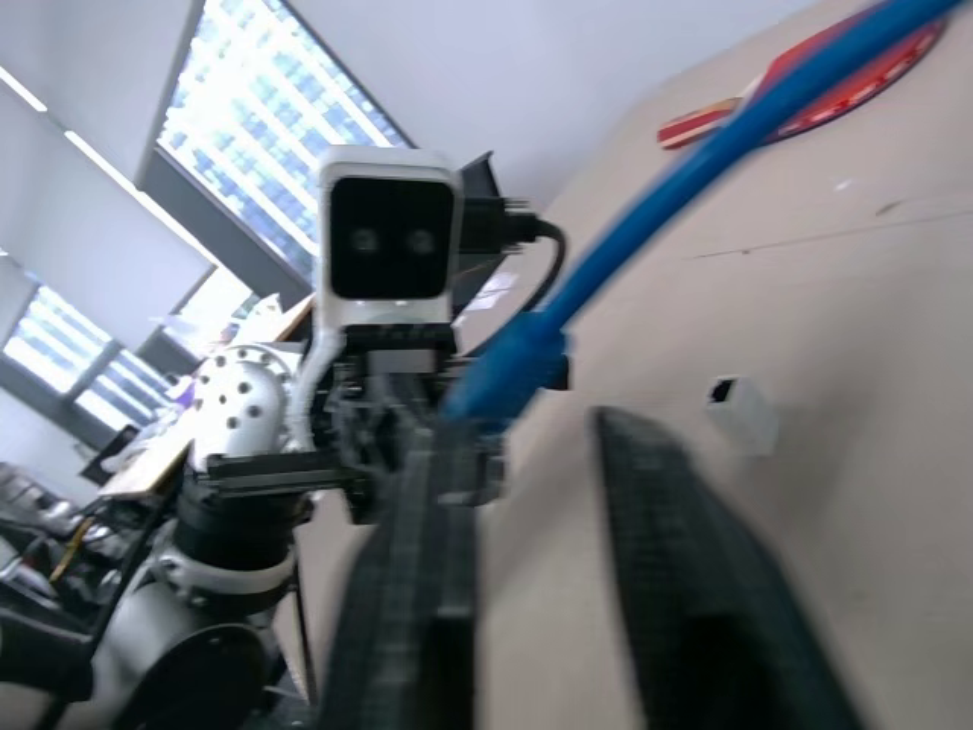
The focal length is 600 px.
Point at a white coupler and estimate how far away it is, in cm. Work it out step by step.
Position in the image: (741, 415)
Endpoints: (715, 382), (773, 448)
Size in pixels = sqrt((773 - 715)^2 + (448 - 382)^2) = 88 px
True size: about 3.6 cm
Distance from the camera = focal length * true size / size in pixels = 600 * 3.6 / 88 = 24.5 cm
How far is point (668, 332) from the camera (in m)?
0.369
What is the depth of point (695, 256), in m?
0.408
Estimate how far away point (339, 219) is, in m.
0.200
